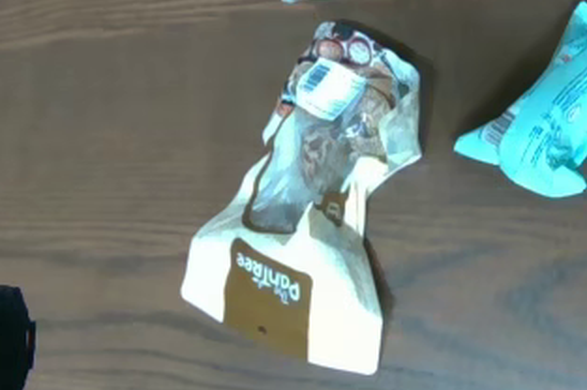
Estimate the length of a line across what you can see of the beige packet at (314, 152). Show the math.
Physical span ≈ 22.1 cm
Edge pixels: (275, 347), (340, 23)
Span in pixels = sqrt((340 - 275)^2 + (347 - 23)^2) = 330 px
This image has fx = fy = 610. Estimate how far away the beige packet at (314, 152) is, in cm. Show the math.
Depth = focal length * physical span / span in pixels = 610 * 22.1 / 330 = 40.9 cm
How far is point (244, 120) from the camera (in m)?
0.466
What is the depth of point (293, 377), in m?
0.397
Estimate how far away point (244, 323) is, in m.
0.400
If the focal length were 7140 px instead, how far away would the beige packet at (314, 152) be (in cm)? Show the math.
Depth = focal length * physical span / span in pixels = 7140 * 22.1 / 330 = 478.2 cm
